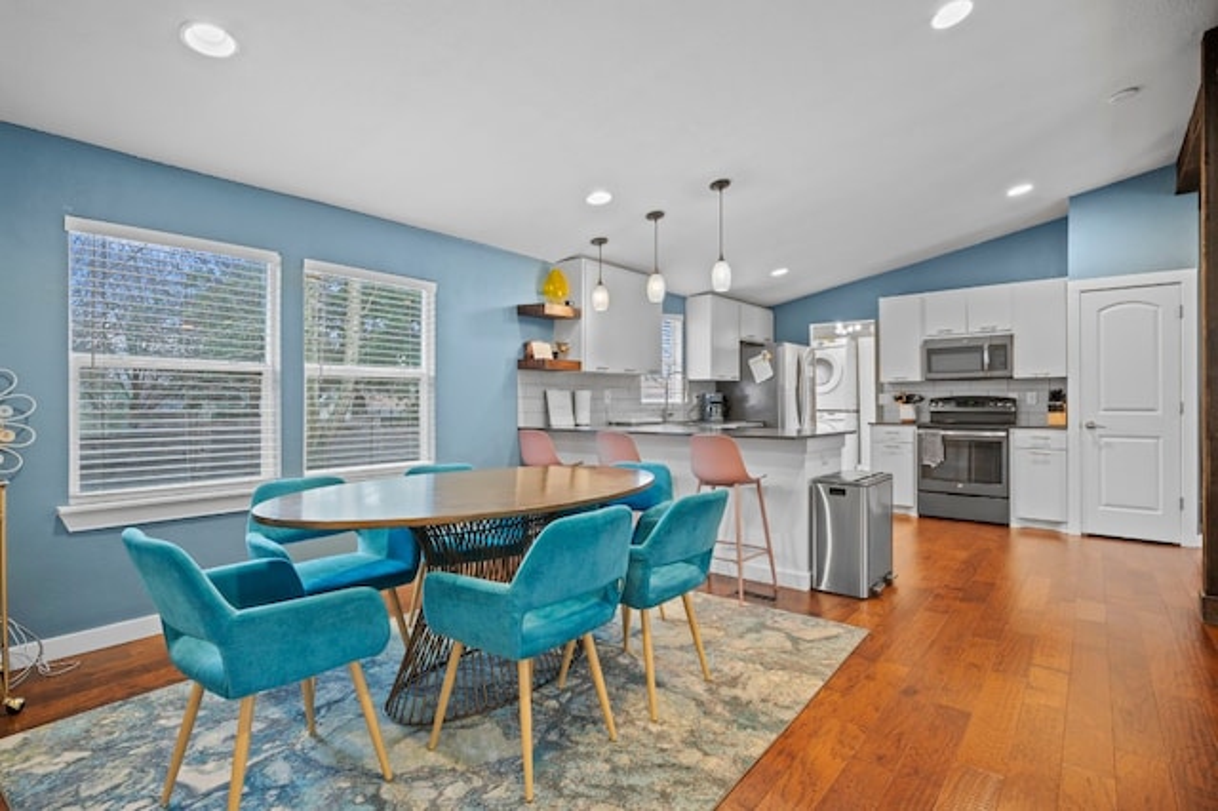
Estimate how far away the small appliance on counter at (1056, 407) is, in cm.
553.1
